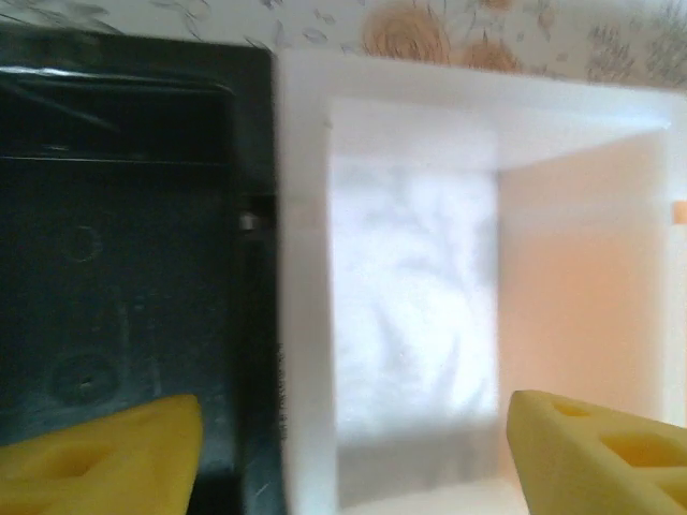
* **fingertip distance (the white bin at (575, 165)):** 0.12 meters.
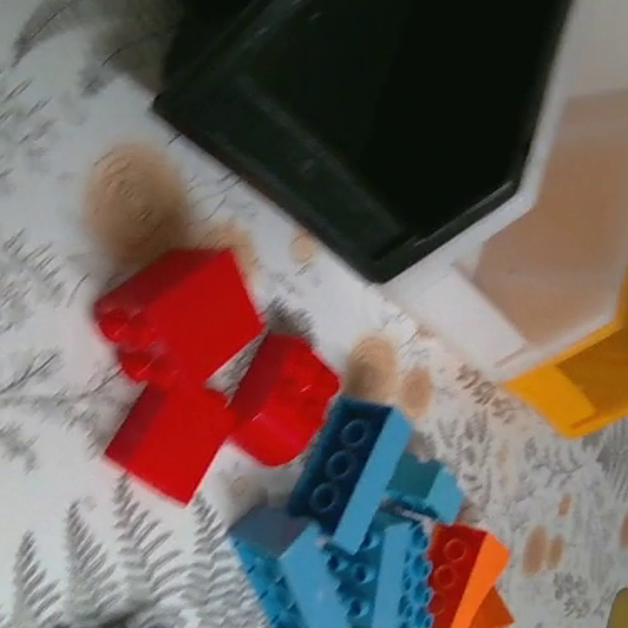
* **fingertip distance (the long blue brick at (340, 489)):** 0.19 meters.
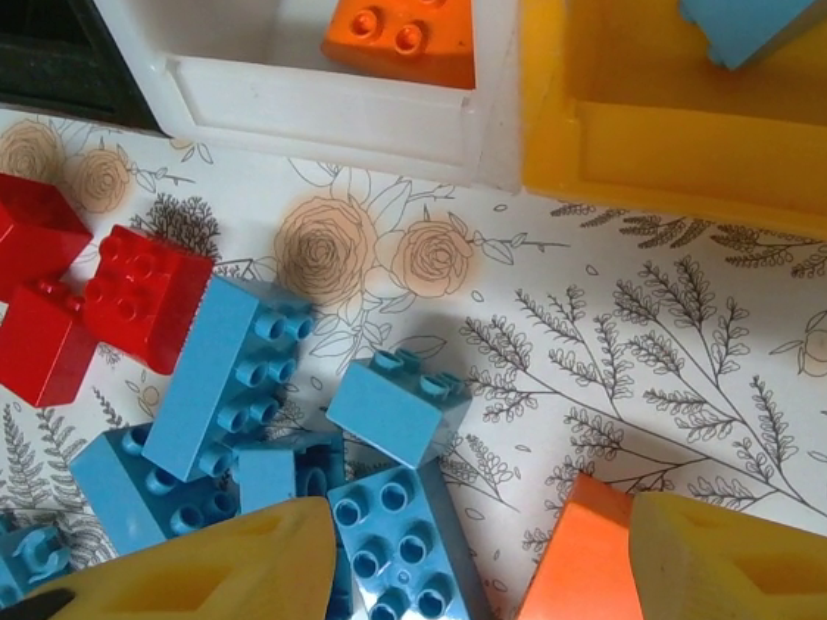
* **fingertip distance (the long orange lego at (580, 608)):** 0.07 meters.
